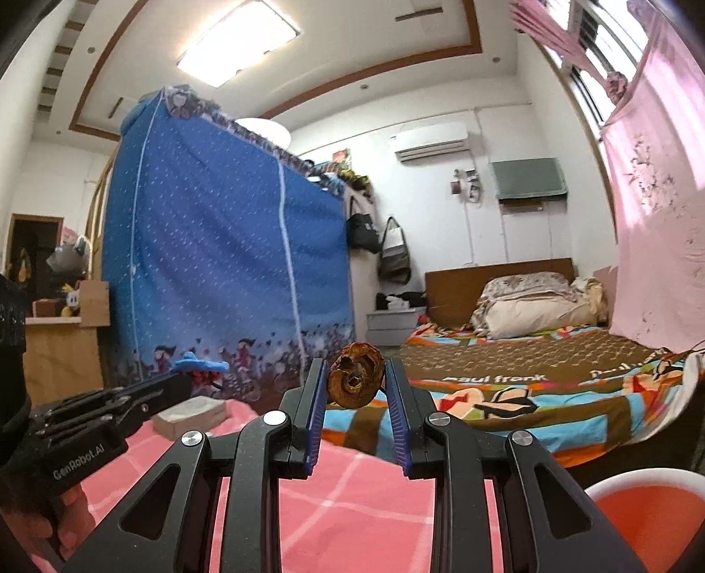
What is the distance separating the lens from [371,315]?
2287 millimetres

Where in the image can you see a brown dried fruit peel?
[355, 381]

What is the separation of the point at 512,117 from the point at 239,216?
2825 millimetres

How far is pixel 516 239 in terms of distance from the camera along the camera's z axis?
7.198 ft

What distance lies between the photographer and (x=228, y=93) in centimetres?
257.4

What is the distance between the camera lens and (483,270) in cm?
224.6

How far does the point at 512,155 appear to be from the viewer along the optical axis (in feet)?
7.172

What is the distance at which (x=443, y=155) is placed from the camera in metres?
2.497

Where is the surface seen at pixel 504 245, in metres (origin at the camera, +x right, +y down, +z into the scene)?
(1.386, -0.384, 2.246)

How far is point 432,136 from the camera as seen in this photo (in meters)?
2.385

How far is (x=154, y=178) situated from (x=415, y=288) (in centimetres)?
231.1

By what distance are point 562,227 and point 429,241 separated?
1.349 meters

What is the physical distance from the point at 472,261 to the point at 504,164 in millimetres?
1009

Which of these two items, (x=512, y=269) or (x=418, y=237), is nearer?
(x=512, y=269)

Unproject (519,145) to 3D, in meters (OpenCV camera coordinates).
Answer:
(1.670, -1.426, 2.142)

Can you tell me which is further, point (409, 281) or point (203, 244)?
point (409, 281)

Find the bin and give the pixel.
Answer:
[647,511]

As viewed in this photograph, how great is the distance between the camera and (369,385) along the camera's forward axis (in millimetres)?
115

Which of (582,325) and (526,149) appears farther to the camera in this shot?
(526,149)
